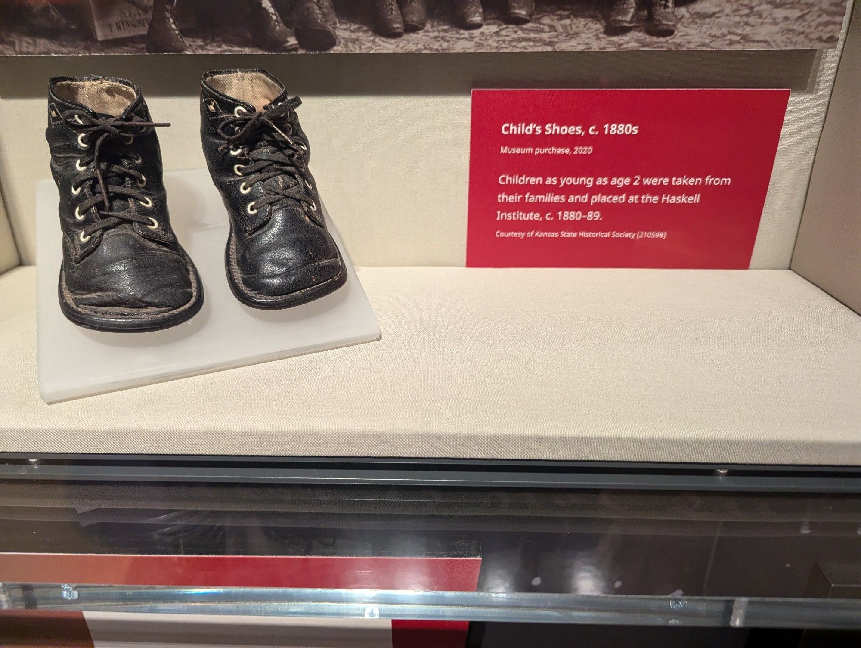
What's the actual width across the pair of black leather shoes near (136, 209)?
1. 0.122 m
2. 0.077 m
3. 0.195 m
4. 0.048 m
Answer: 1.
What's the camera's distance to the pair of black leather shoes near (136, 209)?
1. 0.322 m
2. 0.651 m
3. 2.656 m
4. 1.315 m
Answer: 1.
How long is the red museum label near (619, 175) at its longest point?
1. 0.362 m
2. 0.174 m
Answer: 2.
